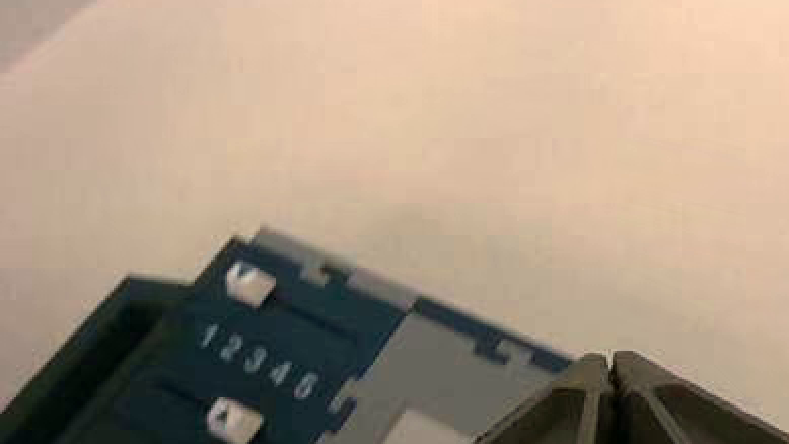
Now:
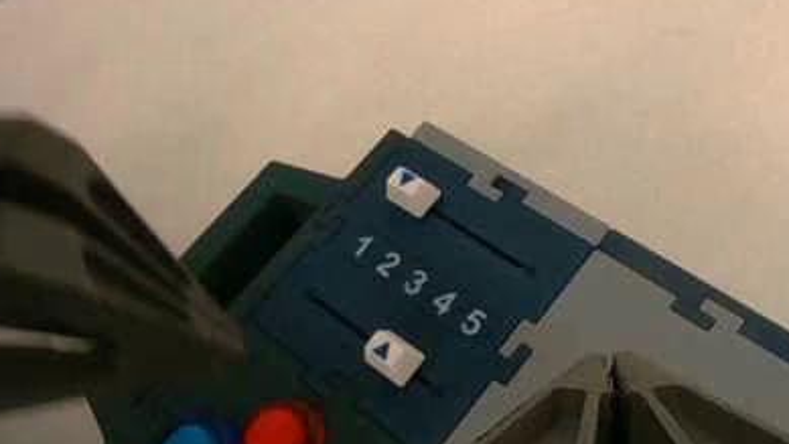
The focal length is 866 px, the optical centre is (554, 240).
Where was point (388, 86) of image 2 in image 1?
[243, 212]
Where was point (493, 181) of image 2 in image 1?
[321, 268]
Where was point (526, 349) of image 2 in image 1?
[351, 402]
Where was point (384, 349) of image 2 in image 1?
[224, 415]
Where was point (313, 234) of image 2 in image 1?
[163, 332]
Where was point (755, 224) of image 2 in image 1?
[566, 291]
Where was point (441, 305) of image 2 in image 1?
[277, 376]
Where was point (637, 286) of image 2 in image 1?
[445, 338]
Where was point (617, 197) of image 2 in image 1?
[448, 283]
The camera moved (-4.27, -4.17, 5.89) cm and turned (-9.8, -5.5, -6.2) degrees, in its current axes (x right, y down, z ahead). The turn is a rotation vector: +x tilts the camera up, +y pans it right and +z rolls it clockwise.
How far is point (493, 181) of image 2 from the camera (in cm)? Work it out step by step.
Match in image 1: (321, 268)
Lens distortion: small
Without the rotation = (321, 268) rotated by (9.8, 5.5, 6.2) degrees = (412, 99)
Shift in y = 99 - 181 = -82 px
Pixels from centre = 99 - 240 = -141 px
Depth = (focal length * move down - pixels from centre * move ahead) / shift = (866 * (-4.17) - (-141) * 5.89) / (-82) = (-3611.22 - (-830.49)) / (-82) = -2780.73 / (-82) = 33.9 cm
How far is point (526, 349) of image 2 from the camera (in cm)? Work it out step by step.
Match in image 1: (351, 402)
Lens distortion: small
Without the rotation = (351, 402) rotated by (9.8, 5.5, 6.2) degrees = (432, 233)
Shift in y = 233 - 349 = -116 px
Pixels from centre = 233 - 240 = -7 px
Depth = (focal length * move down - pixels from centre * move ahead) / shift = (866 * (-4.17) - (-7) * 5.89) / (-116) = (-3611.22 - (-41.23)) / (-116) = -3569.99 / (-116) = 30.8 cm
